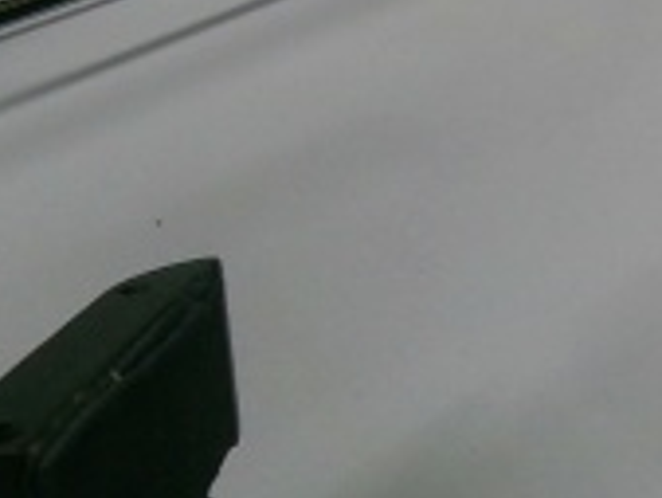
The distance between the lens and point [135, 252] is 0.164 metres.
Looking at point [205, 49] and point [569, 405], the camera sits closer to point [569, 405].
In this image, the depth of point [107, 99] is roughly 0.188 metres.
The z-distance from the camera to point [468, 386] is 0.143 metres.
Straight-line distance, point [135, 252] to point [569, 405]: 0.083 metres.
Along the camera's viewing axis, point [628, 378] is 0.141 metres out.
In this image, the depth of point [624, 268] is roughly 0.154 metres.
